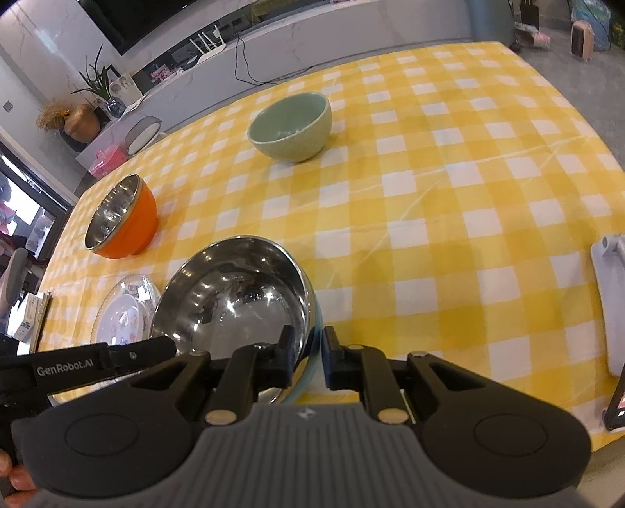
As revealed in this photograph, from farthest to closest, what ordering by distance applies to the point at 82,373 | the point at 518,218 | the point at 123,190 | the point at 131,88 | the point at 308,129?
the point at 131,88, the point at 123,190, the point at 308,129, the point at 518,218, the point at 82,373

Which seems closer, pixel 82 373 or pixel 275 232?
pixel 82 373

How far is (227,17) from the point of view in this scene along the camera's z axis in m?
1.266

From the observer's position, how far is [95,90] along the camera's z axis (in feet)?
4.812

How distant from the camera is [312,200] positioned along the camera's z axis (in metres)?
0.298

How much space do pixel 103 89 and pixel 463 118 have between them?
238.8 centimetres

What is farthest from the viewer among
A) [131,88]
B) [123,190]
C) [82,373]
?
[131,88]

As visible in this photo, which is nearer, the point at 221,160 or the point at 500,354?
the point at 500,354

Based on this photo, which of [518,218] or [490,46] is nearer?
[518,218]

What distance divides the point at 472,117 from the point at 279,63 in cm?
149.9

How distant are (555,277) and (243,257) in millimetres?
236

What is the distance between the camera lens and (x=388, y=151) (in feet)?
0.959

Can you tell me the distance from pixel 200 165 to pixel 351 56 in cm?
136.7

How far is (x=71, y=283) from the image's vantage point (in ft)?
1.521

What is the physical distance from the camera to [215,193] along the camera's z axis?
1.228 feet

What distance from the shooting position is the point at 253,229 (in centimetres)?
31.1

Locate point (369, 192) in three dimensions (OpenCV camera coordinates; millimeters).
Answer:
(60, -68, 275)

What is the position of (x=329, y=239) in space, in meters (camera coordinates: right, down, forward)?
(0.019, -0.021, 0.266)

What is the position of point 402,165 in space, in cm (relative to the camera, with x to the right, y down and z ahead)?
(9.5, -9.8, 27.5)

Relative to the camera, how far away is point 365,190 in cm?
27.8

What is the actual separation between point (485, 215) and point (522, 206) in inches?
1.54

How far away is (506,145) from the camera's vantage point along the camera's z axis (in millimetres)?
238

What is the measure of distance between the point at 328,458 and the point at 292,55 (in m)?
1.747
